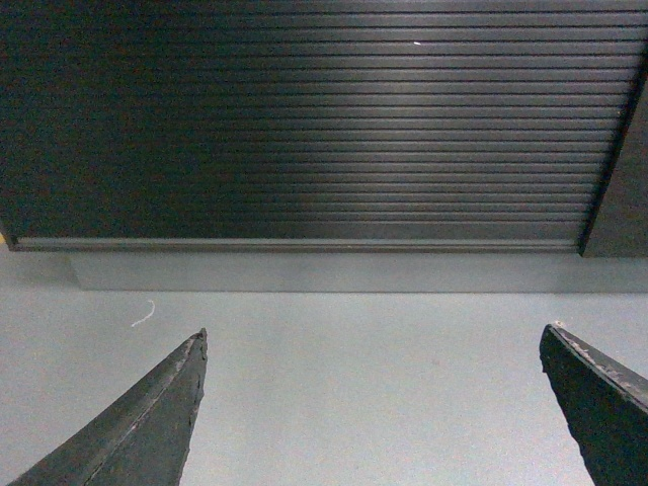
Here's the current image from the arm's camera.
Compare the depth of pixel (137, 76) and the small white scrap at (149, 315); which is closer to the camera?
pixel (137, 76)
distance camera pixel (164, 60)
72.9 centimeters
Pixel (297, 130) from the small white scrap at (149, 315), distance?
58.9 centimeters
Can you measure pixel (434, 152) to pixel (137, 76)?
57.9 centimeters
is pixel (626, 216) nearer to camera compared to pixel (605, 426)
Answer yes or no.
no
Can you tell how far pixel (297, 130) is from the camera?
79.8 centimeters
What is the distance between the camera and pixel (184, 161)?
83.2 centimeters
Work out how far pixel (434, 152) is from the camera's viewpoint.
81.7 centimeters
